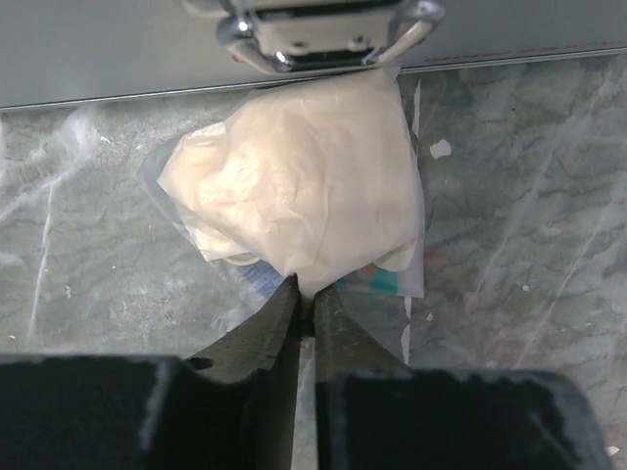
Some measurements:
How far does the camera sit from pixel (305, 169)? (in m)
0.124 m
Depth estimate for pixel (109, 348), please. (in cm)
16.1 cm
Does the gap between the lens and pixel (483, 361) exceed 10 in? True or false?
False
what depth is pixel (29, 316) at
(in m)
0.159 m
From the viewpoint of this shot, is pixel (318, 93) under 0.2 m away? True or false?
True
